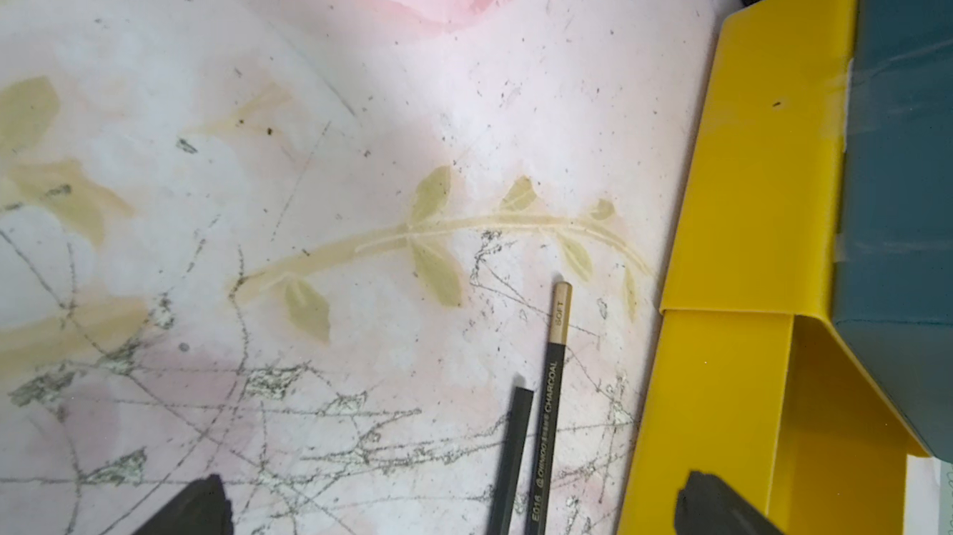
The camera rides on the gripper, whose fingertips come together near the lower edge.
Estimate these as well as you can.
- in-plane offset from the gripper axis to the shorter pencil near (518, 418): 25 mm to the right; 58 mm down.
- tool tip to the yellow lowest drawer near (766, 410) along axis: 83 mm.
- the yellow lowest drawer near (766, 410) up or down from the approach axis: Down.
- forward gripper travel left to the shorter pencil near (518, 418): 76 mm.
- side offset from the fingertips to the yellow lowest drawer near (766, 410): 128 mm to the right.
